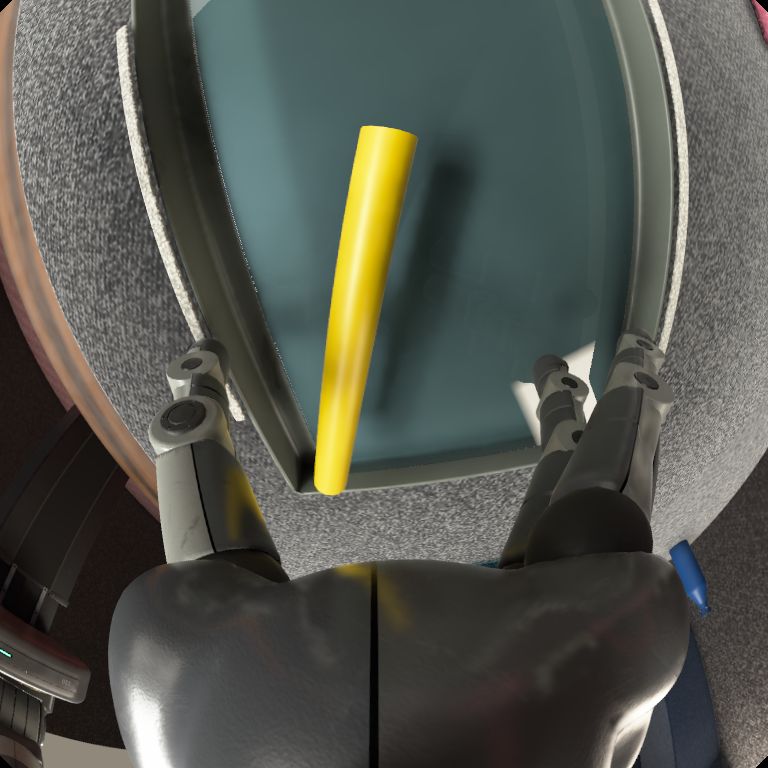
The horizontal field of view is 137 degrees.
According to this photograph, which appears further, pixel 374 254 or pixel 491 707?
pixel 374 254

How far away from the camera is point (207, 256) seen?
159 millimetres

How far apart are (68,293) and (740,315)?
629 mm

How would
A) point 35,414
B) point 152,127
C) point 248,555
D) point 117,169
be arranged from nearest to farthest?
point 248,555
point 152,127
point 117,169
point 35,414

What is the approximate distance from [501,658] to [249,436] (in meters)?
0.268

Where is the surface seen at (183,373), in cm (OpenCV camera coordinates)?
(-8.6, -0.4, 12.0)

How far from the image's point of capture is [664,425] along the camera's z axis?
25.4cm

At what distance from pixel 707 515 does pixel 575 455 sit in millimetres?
863

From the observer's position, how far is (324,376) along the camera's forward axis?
0.153 metres

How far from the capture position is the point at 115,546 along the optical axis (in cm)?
135.6

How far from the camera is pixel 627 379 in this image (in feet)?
0.251

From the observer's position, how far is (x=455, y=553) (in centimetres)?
38.0

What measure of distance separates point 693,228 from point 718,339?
0.431ft

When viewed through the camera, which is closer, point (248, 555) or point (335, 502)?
point (248, 555)

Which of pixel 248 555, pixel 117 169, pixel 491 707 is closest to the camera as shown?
pixel 491 707

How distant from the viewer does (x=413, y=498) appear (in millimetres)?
302

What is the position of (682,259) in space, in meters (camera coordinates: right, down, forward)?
(0.177, -0.074, 0.122)

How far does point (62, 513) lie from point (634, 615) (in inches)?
33.50

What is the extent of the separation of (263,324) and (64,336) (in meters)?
0.263

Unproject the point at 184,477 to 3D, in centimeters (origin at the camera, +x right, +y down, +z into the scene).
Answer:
(-5.4, 2.5, 7.4)

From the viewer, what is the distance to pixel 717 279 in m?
0.160

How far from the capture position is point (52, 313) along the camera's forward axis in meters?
0.202

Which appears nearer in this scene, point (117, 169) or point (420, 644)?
point (420, 644)
